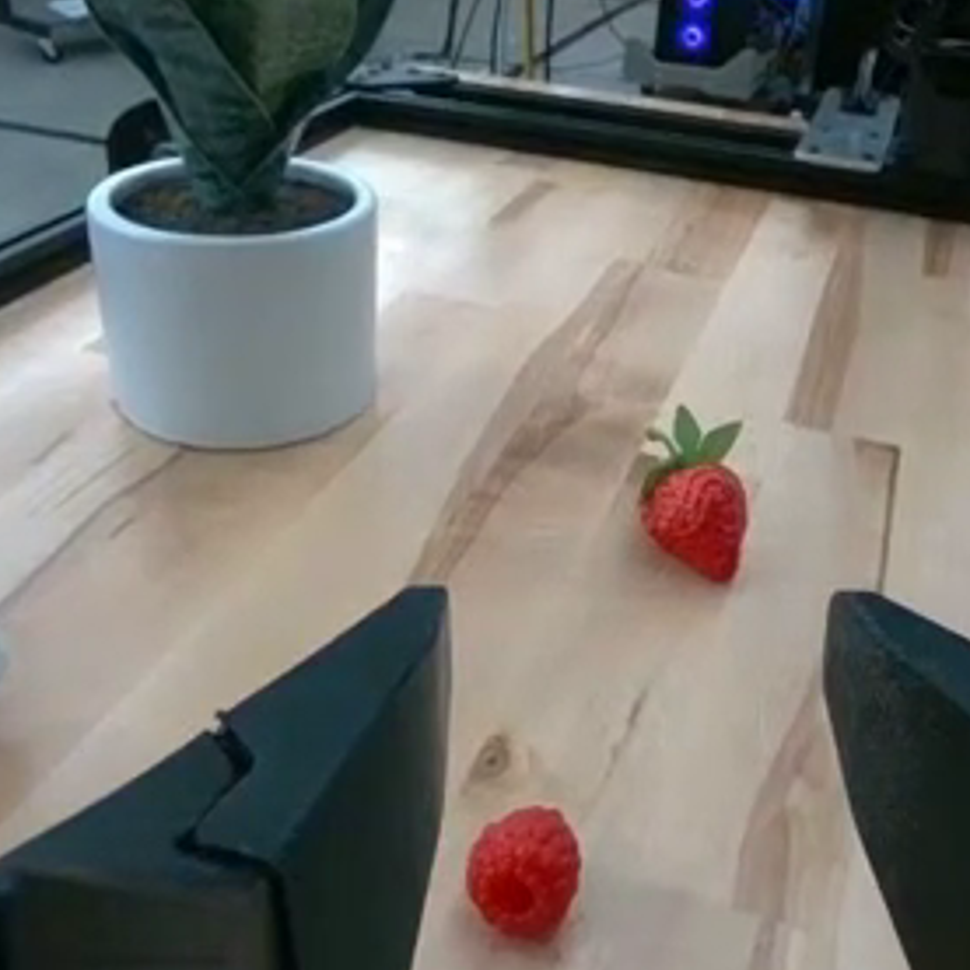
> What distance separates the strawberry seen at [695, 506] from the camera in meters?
Approximately 0.377 m
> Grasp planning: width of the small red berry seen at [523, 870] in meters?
Approximately 0.025 m
